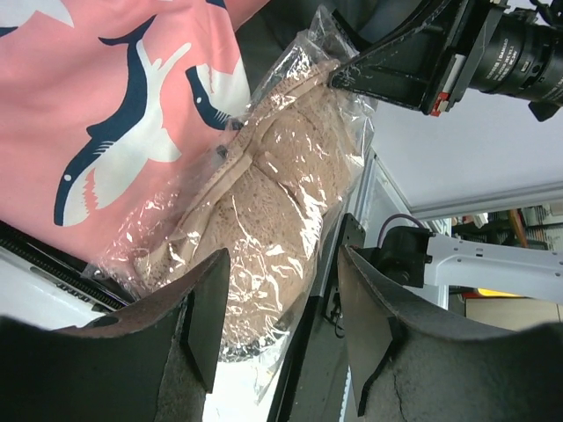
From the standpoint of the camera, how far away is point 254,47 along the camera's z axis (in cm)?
45.5

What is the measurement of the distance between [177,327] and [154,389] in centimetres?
1.5

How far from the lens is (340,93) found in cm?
30.9

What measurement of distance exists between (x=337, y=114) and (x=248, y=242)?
0.474 feet

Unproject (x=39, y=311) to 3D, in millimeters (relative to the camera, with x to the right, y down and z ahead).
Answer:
(-188, 75, 258)

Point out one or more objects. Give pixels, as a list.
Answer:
- bagged beige lace garment (274,202)

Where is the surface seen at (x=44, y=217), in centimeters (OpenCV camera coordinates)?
(-11.4, 0.3, 16.0)

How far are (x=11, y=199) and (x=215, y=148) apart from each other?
0.422 feet

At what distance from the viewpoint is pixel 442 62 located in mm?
268

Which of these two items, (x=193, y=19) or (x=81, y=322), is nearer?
(x=193, y=19)

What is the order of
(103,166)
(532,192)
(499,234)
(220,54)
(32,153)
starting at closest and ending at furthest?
(32,153)
(103,166)
(220,54)
(532,192)
(499,234)

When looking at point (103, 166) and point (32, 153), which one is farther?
point (103, 166)

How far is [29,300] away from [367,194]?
59.1 cm

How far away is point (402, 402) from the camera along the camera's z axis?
6.9cm

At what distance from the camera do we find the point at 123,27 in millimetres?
194

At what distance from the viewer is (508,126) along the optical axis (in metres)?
0.636

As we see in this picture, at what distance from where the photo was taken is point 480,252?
459 mm

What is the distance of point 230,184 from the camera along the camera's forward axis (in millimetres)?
233
